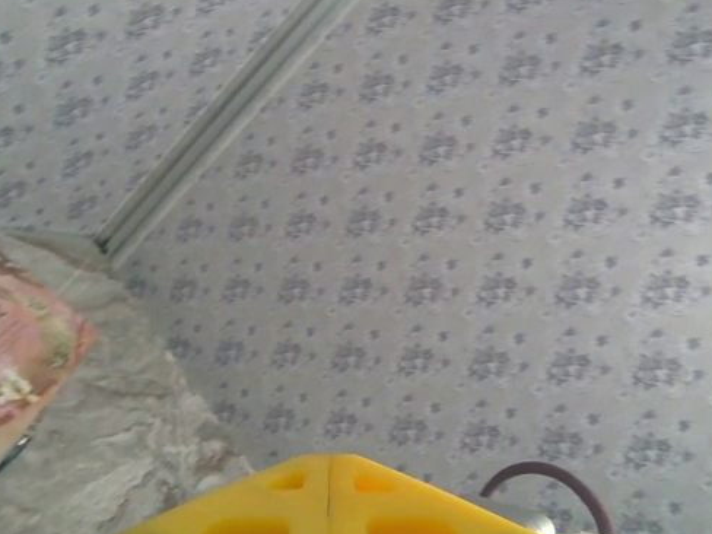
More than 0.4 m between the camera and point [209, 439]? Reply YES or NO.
YES
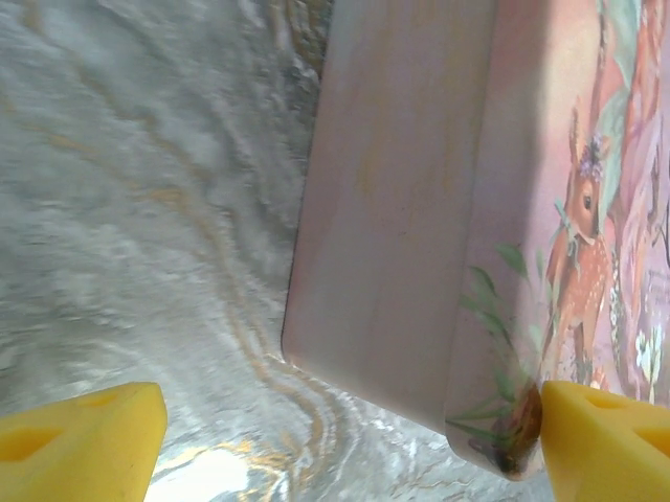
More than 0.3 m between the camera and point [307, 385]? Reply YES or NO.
NO
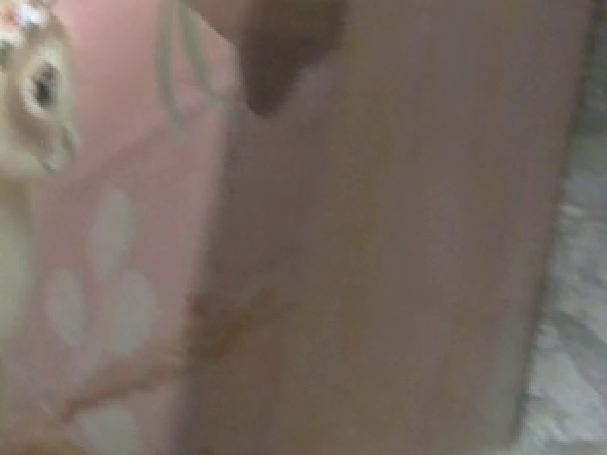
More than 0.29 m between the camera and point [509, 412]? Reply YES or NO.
NO
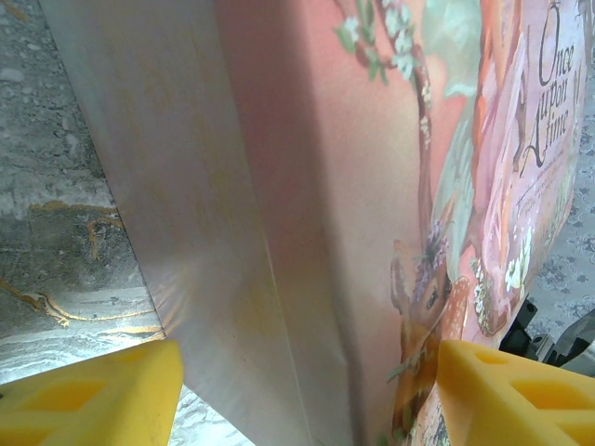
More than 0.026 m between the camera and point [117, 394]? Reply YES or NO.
YES
